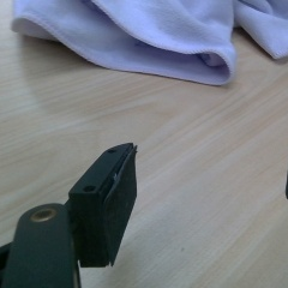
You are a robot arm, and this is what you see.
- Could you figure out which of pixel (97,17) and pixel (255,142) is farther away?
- Pixel (97,17).
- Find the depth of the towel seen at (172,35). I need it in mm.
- Around 213 mm.
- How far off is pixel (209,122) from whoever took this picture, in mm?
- Around 196 mm.
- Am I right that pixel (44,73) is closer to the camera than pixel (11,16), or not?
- Yes.
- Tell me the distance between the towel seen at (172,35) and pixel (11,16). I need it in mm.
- Around 152 mm.
